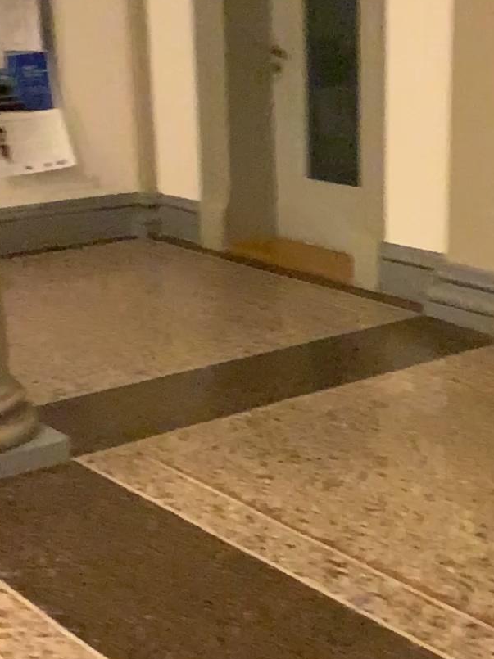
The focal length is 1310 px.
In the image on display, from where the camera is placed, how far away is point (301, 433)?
403 cm

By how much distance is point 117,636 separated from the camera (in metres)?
2.87

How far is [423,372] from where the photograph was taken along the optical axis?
4.56 metres

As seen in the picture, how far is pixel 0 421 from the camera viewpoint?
3954 millimetres

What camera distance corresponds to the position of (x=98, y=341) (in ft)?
16.4

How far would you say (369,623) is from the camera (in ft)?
9.38
